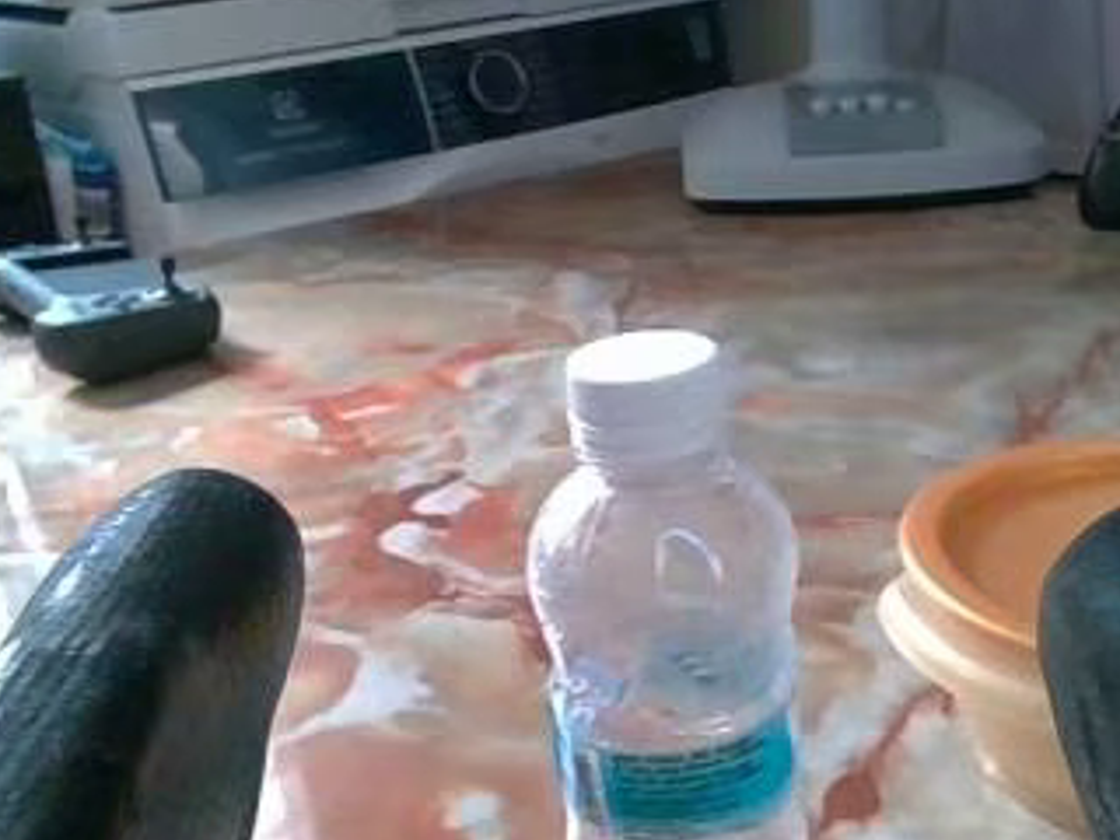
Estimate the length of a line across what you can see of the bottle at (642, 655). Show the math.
Actual span ≈ 4.8 cm
Endpoints: (550, 659), (792, 649)
Span in the image = √((792 − 550)² + (659 − 649)²) = 242 px
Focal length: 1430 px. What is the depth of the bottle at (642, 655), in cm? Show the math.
Depth = focal length × actual span ÷ span in the image = 1430 × 4.8 ÷ 242 = 28.4 cm
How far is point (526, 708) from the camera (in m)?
0.41
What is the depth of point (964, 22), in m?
1.17
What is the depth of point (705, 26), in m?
1.34
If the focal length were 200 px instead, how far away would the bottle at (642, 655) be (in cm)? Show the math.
Depth = focal length × actual span ÷ span in the image = 200 × 4.8 ÷ 242 = 4.0 cm
